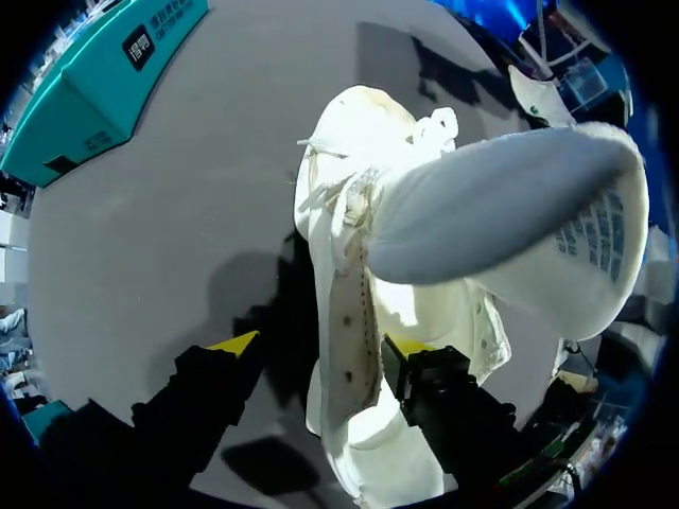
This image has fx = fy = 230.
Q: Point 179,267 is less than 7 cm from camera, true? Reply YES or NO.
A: NO
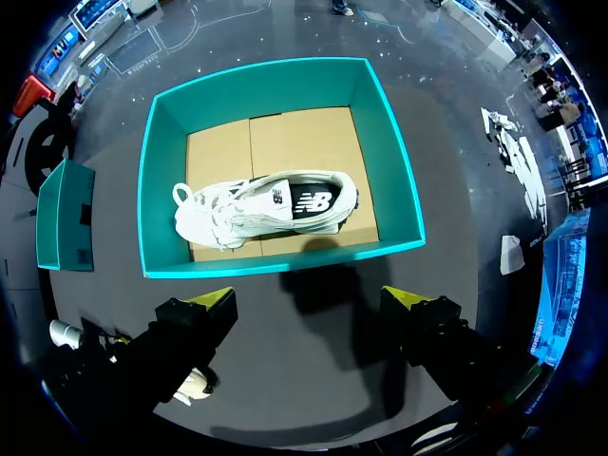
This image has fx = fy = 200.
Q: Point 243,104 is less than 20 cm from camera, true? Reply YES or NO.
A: NO
